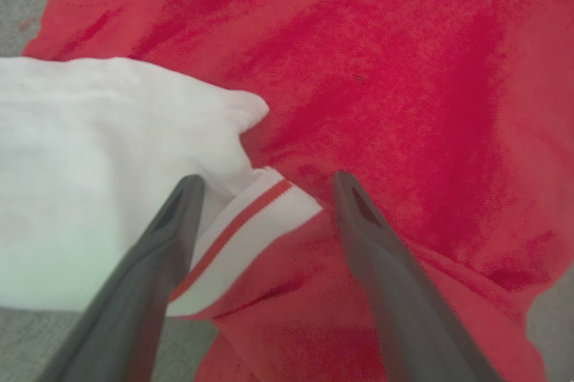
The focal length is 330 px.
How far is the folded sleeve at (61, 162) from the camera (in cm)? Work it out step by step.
True size ≈ 8.5 cm
Opposite edges: (52, 310), (68, 62)
Apparent size = √((68 - 52)² + (310 - 62)²) = 249 px
Depth = focal length × true size / apparent size = 330 × 8.5 / 249 = 11.3 cm
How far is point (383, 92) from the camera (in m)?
0.133
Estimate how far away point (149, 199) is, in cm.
10.3
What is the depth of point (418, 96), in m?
0.133
